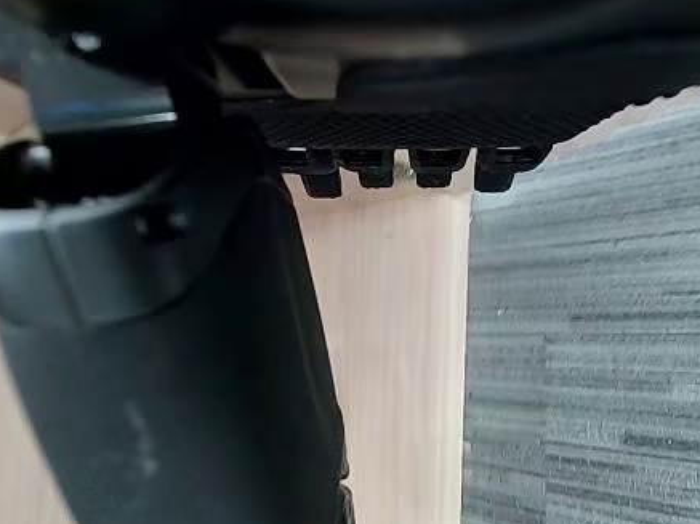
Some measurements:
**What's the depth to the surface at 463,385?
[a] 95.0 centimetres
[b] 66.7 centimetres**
b

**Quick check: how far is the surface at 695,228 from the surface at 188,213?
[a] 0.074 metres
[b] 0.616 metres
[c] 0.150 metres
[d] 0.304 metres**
b

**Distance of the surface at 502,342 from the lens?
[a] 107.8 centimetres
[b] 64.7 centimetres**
b

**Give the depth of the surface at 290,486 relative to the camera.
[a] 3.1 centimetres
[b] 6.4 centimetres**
b

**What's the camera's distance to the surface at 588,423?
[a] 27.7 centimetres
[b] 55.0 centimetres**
b

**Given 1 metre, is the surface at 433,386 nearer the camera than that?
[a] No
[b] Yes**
b

